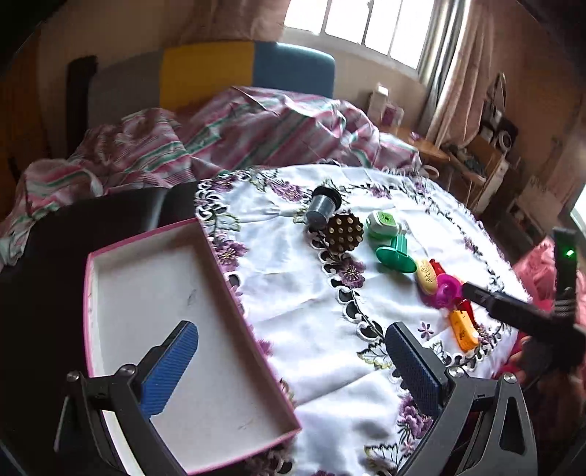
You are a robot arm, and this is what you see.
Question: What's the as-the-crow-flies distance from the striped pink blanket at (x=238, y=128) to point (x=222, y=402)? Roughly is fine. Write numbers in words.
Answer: Sixty-six centimetres

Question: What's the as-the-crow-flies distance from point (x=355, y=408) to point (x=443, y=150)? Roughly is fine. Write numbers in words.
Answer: One hundred eighty-two centimetres

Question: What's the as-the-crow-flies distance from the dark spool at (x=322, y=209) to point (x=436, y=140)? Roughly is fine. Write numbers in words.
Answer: One hundred fifty-four centimetres

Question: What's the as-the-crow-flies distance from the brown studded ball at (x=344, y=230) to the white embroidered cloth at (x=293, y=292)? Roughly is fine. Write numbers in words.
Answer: Thirteen centimetres

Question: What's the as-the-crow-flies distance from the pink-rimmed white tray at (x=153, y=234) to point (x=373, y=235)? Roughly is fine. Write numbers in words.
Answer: Thirty-six centimetres

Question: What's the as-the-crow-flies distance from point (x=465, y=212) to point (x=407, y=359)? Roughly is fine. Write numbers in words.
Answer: Seventy-five centimetres

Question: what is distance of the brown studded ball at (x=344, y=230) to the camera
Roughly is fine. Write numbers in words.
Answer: Thirty-four centimetres

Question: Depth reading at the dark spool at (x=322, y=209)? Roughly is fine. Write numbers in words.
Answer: Thirty-six centimetres

